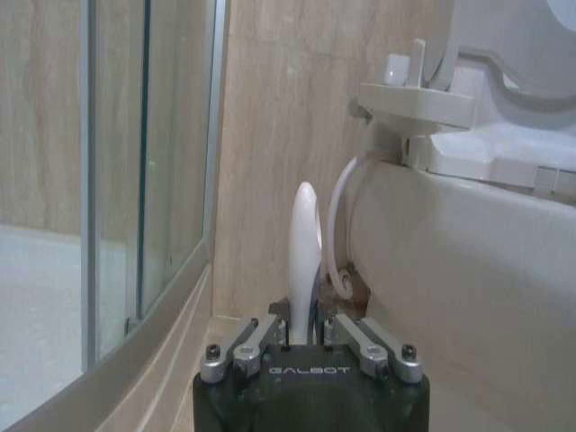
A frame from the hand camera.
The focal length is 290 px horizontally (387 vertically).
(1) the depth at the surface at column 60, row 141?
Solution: approximately 73.1 centimeters
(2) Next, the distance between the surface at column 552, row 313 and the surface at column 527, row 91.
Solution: approximately 34.4 centimeters
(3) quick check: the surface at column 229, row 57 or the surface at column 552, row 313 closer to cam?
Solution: the surface at column 552, row 313
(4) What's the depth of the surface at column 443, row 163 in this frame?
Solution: approximately 42.8 centimeters
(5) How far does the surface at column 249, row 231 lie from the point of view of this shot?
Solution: approximately 79.4 centimeters
